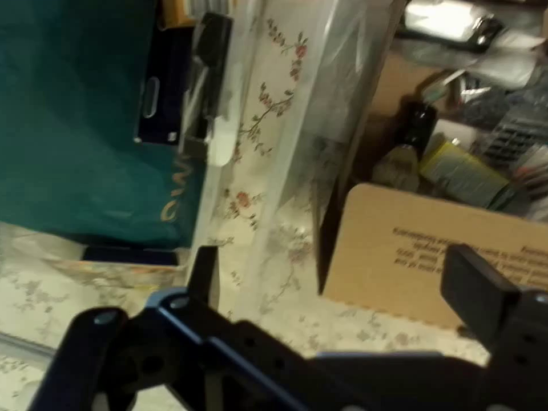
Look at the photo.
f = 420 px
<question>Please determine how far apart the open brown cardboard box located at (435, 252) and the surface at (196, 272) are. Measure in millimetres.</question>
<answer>Around 260 mm</answer>
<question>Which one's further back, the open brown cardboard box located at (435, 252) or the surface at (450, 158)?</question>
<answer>The surface at (450, 158)</answer>
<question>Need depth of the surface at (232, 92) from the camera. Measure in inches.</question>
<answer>Around 10.7 in</answer>
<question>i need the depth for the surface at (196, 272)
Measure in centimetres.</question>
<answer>Around 13.1 cm</answer>
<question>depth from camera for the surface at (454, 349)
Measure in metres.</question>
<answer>Around 0.646 m</answer>
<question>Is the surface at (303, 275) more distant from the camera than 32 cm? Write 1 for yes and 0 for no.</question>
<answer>1</answer>
